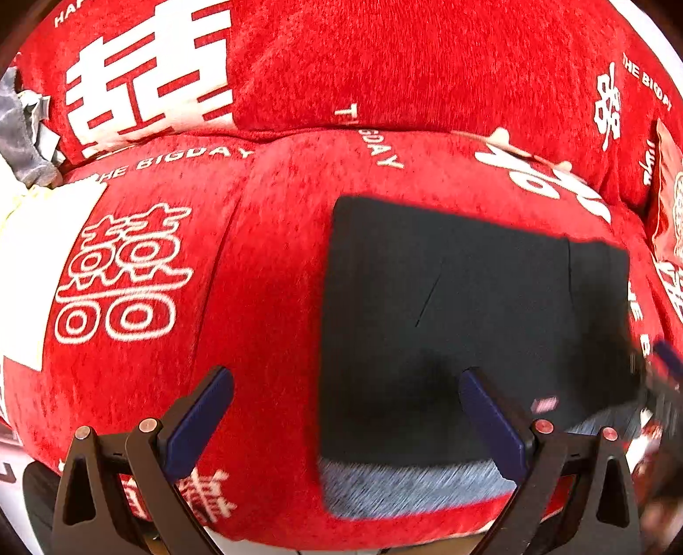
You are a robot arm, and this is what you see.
Query: Tell me which of the surface at (478, 355) and the surface at (255, 310) sits nearer to the lens.
Result: The surface at (478, 355).
Query: Depth to the surface at (413, 177), please. I need it in mm. A rough figure will do.
Result: 306 mm.
Query: is the camera less than 440 mm away from the surface at (161, 308)
True or false?
Result: True.
Query: How far is the surface at (512, 438) from where the picture was taken, in mm? A rough figure will do.
Result: 59 mm.
Query: What's the depth to the surface at (230, 384), in mm? A rough figure will do.
Result: 104 mm.
Query: Give me the range from the camera to the surface at (493, 201). I need it in mm. A rough figure will do.
Result: 293 mm.
Query: Distance between the surface at (161, 308) and the surface at (255, 310) please
I need it in mm. A rough figure will do.
Result: 94 mm.
